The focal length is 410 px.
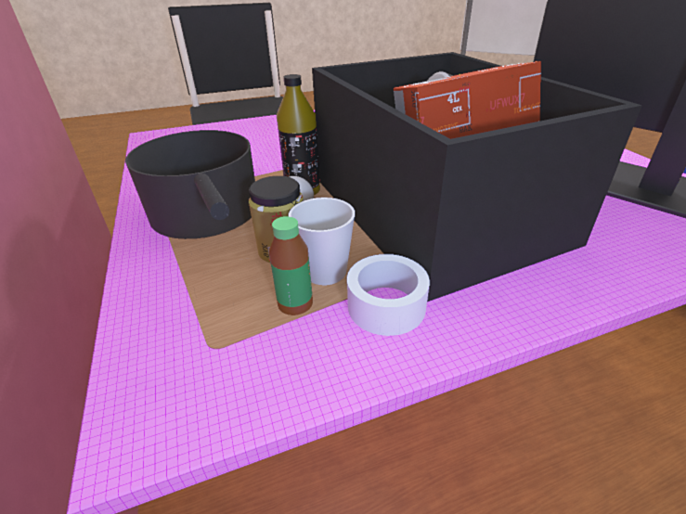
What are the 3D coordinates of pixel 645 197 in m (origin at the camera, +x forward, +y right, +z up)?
(0.745, 0.564, 0.112)

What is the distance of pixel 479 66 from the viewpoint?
73.1cm

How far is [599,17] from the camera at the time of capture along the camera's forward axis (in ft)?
2.359

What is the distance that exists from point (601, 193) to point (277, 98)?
166.9cm

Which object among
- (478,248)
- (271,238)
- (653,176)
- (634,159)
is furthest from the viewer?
(634,159)

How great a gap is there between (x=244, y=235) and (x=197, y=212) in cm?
8.2

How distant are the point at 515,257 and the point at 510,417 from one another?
706mm

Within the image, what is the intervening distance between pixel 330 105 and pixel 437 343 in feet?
1.399

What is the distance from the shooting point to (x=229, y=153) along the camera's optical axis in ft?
2.582

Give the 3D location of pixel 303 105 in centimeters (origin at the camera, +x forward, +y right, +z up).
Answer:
(70.0, -6.9, 26.1)

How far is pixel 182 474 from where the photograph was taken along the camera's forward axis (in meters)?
0.381

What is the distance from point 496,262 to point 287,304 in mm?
292

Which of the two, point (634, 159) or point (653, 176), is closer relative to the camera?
point (653, 176)

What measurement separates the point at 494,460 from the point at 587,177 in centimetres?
76.7

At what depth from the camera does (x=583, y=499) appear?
0.928 m

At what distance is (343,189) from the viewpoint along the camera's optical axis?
723 mm

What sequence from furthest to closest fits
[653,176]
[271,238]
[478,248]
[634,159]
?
[634,159], [653,176], [271,238], [478,248]

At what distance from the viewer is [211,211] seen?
0.482 metres

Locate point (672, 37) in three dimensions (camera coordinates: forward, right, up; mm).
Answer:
(664, 551, 368)

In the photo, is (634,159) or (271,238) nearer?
(271,238)

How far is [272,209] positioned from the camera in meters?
0.560

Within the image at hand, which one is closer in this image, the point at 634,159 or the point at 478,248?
the point at 478,248

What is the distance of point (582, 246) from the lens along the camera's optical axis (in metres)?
0.636
